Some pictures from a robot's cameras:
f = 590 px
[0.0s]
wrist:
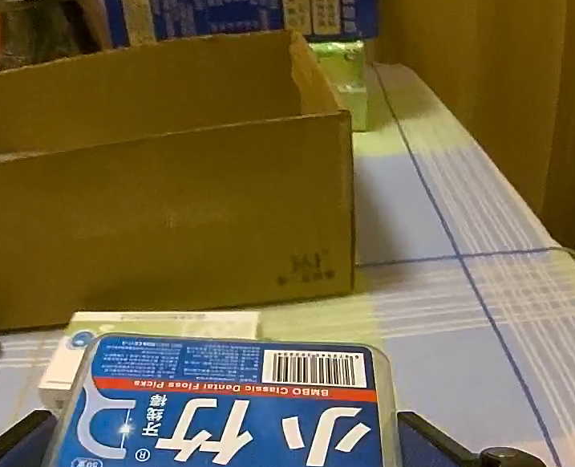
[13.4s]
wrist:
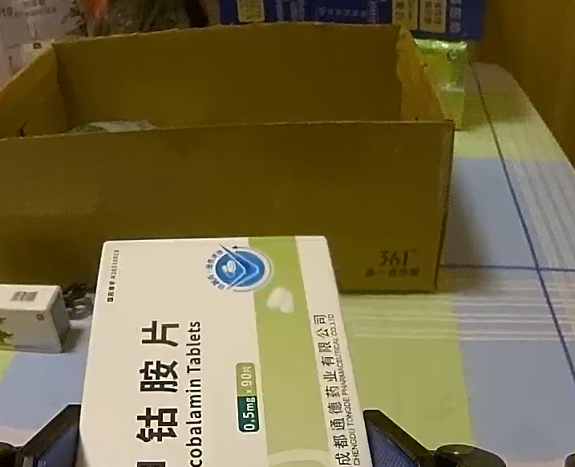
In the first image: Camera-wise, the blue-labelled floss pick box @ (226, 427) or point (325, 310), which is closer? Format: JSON {"answer": "blue-labelled floss pick box @ (226, 427)"}
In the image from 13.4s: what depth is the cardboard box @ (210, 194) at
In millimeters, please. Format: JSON {"answer_mm": 367}
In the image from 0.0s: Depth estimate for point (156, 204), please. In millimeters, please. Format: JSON {"answer_mm": 340}
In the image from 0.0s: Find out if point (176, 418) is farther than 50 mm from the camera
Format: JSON {"answer": true}
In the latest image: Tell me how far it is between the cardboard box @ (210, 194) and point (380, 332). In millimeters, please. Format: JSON {"answer_mm": 139}
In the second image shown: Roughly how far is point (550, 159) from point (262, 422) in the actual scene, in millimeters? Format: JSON {"answer_mm": 532}
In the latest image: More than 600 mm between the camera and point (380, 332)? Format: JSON {"answer": false}
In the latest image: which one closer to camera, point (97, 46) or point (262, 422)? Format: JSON {"answer": "point (262, 422)"}
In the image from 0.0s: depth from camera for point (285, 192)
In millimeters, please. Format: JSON {"answer_mm": 349}
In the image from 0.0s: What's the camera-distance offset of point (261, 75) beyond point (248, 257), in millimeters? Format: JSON {"answer_mm": 146}
